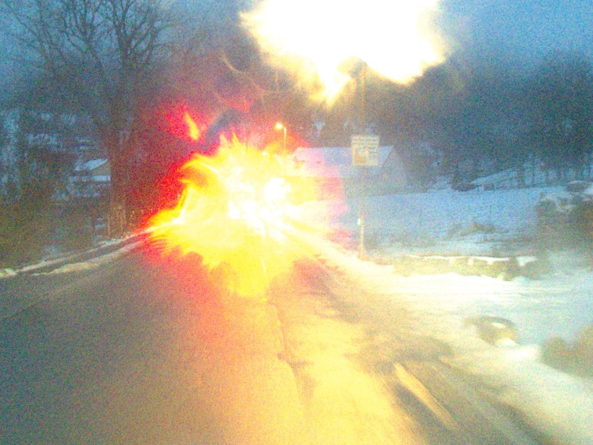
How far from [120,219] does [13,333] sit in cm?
3609

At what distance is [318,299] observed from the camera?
13.0 meters

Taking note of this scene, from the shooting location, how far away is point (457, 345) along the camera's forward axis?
8.75 metres

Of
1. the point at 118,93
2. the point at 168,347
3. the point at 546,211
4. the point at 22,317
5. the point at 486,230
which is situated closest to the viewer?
the point at 168,347

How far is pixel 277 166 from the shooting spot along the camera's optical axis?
72.3 m

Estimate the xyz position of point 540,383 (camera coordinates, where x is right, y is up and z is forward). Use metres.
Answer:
(1.94, -1.22, 6.72)

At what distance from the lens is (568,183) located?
1132 inches

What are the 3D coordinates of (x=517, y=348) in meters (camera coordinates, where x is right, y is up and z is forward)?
(2.07, -1.12, 7.91)

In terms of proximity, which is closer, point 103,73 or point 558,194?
point 558,194

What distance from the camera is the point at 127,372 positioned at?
7.26 meters

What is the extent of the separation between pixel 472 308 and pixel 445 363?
372 cm

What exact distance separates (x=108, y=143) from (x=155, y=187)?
13436 mm

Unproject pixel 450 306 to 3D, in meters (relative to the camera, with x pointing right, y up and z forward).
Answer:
(2.15, -1.12, 11.68)

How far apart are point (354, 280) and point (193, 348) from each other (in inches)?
311

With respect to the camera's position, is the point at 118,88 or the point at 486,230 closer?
the point at 486,230

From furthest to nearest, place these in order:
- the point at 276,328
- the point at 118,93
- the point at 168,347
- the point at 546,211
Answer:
the point at 118,93
the point at 546,211
the point at 276,328
the point at 168,347

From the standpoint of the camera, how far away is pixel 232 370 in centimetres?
752

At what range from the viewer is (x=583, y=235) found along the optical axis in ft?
86.1

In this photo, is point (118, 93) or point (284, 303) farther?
point (118, 93)

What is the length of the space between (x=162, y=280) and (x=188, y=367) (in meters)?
8.96

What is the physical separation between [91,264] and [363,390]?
14662mm

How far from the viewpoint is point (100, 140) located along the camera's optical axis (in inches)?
1805

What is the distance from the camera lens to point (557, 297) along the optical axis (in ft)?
40.2
